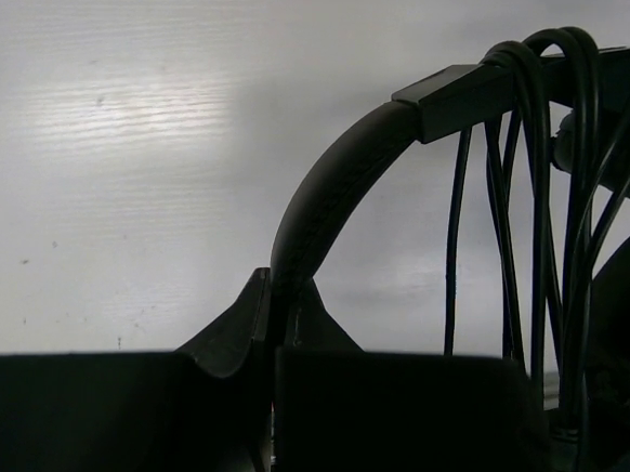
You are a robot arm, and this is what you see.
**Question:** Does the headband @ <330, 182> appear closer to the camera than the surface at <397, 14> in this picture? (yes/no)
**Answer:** yes

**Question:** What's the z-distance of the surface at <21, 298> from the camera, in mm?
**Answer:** 313mm

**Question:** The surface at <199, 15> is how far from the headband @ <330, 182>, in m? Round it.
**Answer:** 0.24m

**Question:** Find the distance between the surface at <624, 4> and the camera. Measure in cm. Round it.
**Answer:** 32cm

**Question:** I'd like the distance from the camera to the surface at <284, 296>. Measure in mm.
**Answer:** 113mm

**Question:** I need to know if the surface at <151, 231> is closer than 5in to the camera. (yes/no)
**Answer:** no

